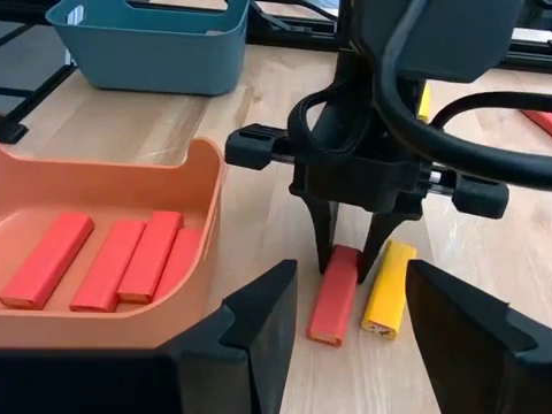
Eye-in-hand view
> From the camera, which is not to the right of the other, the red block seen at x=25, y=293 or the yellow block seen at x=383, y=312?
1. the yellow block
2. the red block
2
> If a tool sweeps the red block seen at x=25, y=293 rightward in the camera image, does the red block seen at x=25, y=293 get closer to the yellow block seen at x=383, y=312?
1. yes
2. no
1
